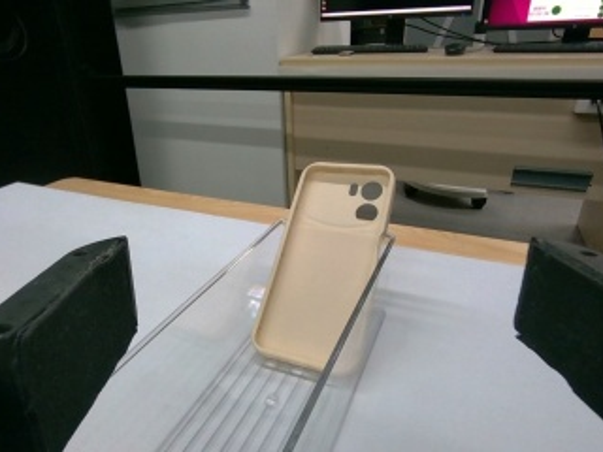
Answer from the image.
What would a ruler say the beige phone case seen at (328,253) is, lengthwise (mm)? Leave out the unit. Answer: 167
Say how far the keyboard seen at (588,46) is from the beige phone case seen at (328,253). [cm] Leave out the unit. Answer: 140.7
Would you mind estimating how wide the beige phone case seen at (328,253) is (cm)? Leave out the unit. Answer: 7.6
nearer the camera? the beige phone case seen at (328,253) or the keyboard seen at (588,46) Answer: beige phone case
